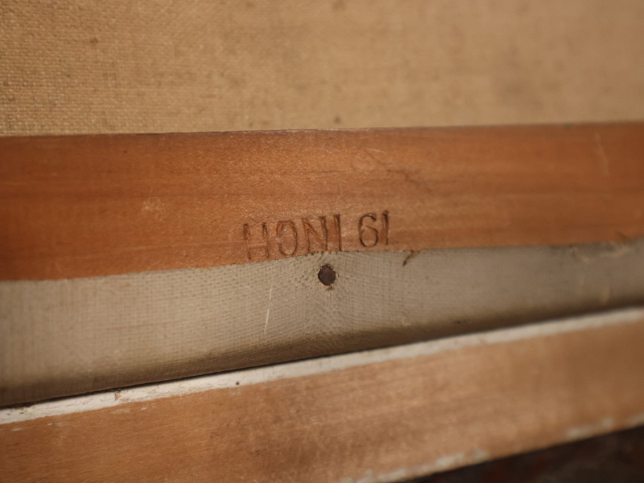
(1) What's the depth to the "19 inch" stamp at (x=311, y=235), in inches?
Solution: I'd say 6.0 in.
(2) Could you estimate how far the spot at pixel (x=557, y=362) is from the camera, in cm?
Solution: 17.8 cm, roughly.
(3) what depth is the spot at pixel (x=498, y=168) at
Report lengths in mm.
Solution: Looks like 164 mm.
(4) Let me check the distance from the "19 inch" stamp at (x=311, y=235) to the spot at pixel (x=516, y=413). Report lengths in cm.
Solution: My estimate is 7.2 cm.
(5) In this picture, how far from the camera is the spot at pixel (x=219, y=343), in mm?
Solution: It's about 152 mm away.
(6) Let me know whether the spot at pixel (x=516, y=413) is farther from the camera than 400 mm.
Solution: no
